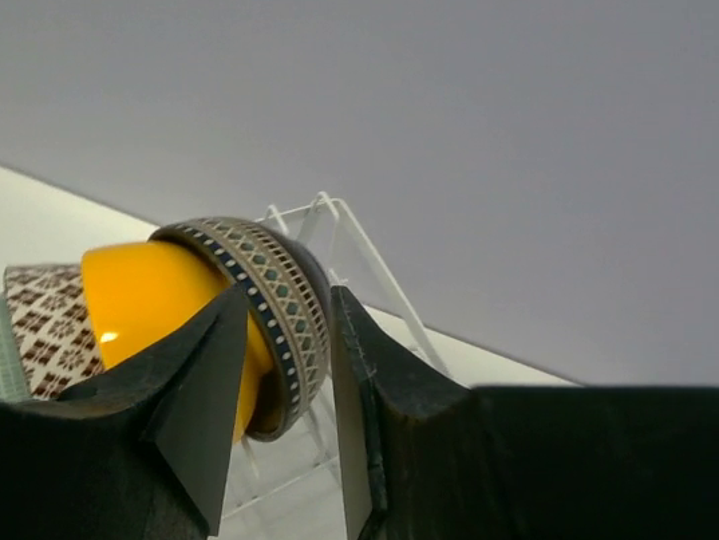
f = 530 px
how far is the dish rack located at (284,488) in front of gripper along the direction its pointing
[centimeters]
4.6

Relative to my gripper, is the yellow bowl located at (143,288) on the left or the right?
left

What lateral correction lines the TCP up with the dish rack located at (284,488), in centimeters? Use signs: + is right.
-1.4

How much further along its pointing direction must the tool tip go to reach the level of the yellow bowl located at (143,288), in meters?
0.031

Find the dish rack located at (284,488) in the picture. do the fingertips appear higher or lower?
higher

